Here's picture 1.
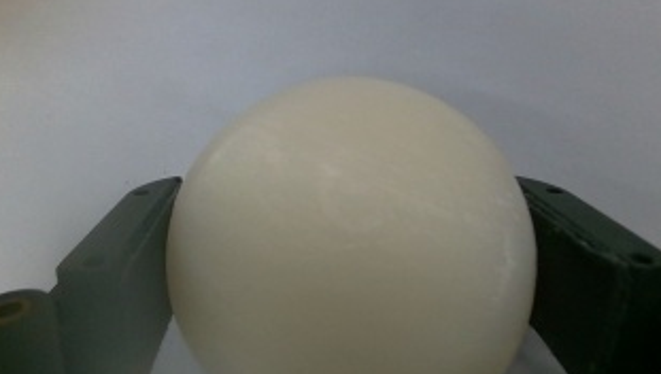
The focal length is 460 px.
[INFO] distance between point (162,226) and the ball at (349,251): 3.5 centimeters
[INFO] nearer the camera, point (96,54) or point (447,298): point (447,298)
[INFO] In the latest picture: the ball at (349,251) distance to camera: 7.0 centimeters
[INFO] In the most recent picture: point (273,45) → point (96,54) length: 5.4 centimeters
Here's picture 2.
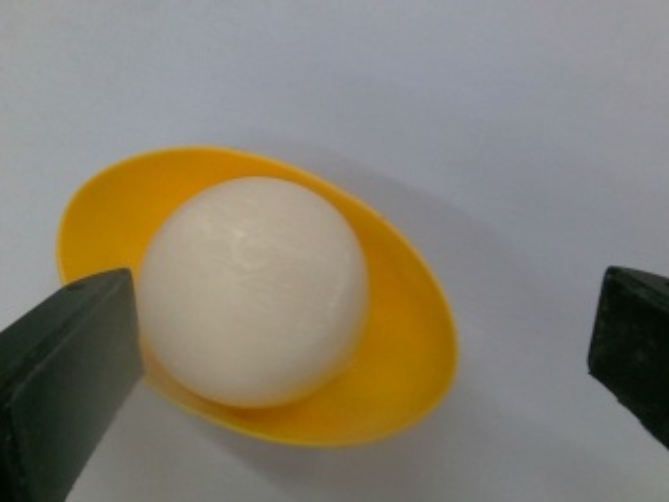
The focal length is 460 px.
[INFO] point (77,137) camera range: 22.2 centimeters
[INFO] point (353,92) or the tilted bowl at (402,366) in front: the tilted bowl at (402,366)
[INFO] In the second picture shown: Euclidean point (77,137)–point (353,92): 13.6 centimeters
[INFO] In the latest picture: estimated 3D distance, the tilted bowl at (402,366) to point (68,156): 18.4 centimeters
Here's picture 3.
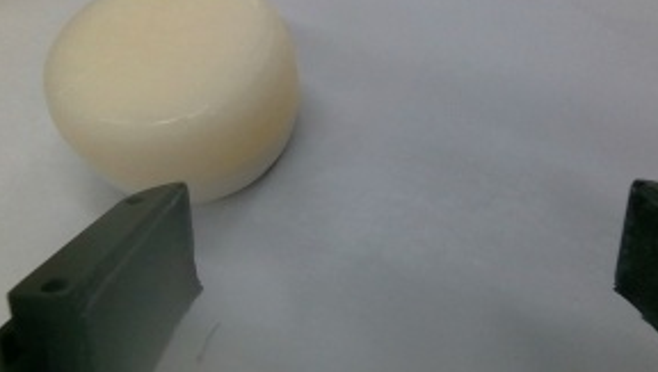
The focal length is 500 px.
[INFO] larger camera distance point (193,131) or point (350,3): point (350,3)
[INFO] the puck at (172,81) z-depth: 12.8 centimeters
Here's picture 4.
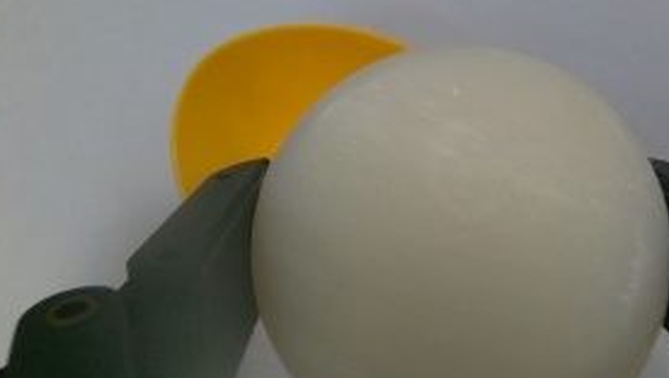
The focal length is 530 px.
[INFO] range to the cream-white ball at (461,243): 7.0 centimeters
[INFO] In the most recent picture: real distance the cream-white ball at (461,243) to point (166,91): 17.7 centimeters
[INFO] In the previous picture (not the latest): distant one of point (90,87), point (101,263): point (90,87)
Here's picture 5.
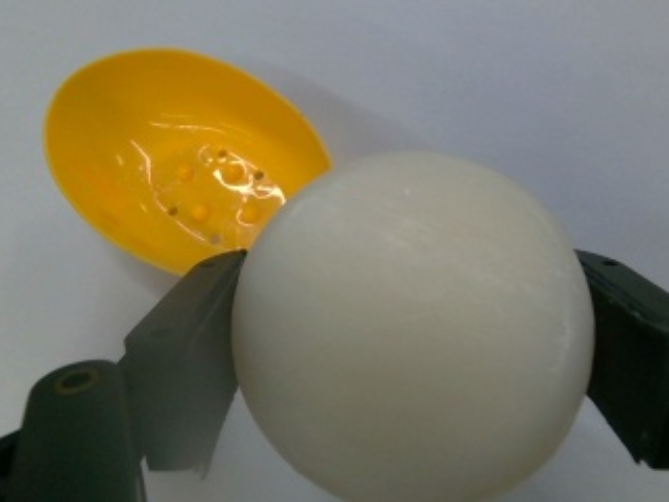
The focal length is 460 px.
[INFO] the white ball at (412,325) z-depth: 7.1 centimeters
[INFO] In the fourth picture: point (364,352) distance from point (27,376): 3.9 centimeters
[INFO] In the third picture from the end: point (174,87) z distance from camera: 12.7 centimeters
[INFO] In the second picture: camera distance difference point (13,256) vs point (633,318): 12.4 centimeters
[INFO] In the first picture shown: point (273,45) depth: 12.9 centimeters
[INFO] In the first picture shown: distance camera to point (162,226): 8.1 centimeters
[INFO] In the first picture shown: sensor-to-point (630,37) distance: 12.2 centimeters
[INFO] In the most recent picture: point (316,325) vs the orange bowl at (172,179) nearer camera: point (316,325)
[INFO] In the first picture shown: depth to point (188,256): 7.7 centimeters
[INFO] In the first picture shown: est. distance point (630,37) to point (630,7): 0.9 centimeters
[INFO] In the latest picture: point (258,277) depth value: 8.1 centimeters
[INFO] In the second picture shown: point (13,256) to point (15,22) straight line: 14.5 centimeters
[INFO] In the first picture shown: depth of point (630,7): 12.4 centimeters
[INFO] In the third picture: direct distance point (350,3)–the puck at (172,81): 8.8 centimeters
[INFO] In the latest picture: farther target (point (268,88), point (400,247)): point (268,88)
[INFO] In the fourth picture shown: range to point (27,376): 5.9 centimeters
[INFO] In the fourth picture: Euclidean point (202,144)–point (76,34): 12.7 centimeters
